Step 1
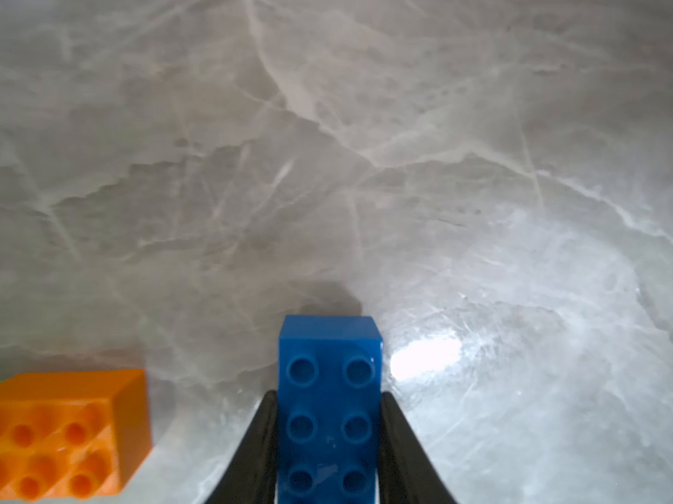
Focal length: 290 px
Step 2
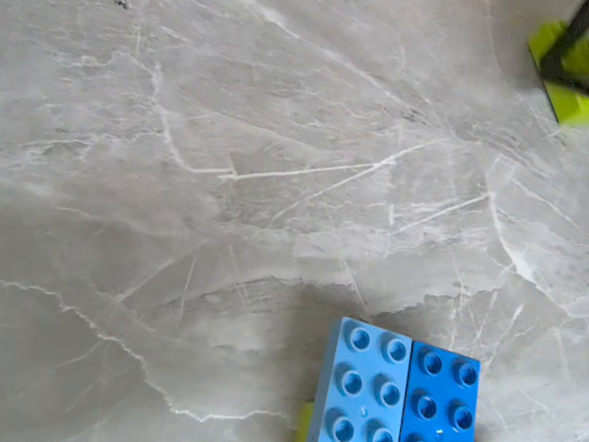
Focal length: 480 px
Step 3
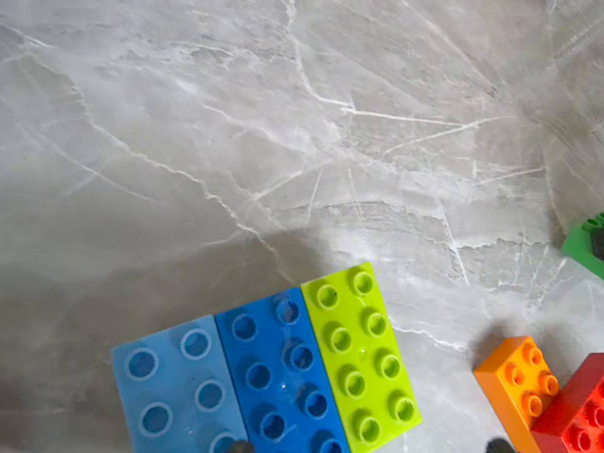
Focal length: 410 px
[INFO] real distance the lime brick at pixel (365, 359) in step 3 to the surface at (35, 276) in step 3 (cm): 12.8
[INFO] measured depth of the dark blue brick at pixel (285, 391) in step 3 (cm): 14.7
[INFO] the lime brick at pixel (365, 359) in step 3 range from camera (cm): 15.8
